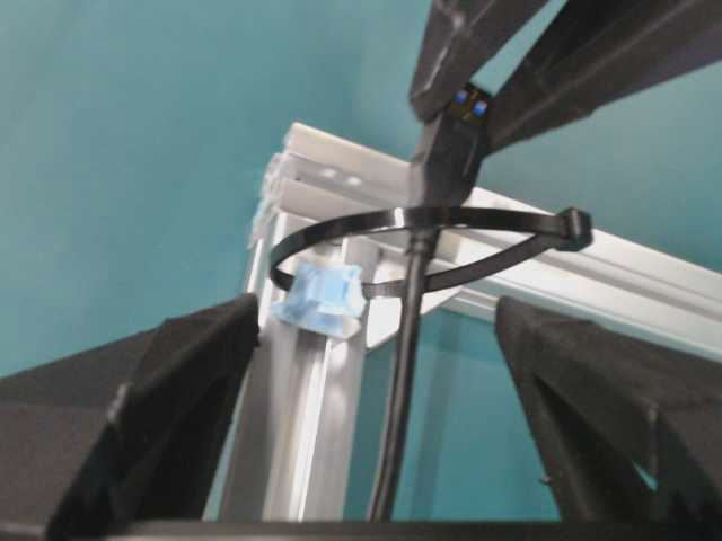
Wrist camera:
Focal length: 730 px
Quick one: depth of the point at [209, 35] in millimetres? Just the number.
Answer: 218
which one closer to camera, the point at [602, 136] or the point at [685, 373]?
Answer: point at [685, 373]
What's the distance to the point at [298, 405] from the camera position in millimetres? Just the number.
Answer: 172
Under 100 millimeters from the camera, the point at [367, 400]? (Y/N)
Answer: N
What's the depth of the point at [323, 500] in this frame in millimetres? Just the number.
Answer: 164
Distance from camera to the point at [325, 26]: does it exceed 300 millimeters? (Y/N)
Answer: N
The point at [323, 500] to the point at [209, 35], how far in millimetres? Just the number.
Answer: 139
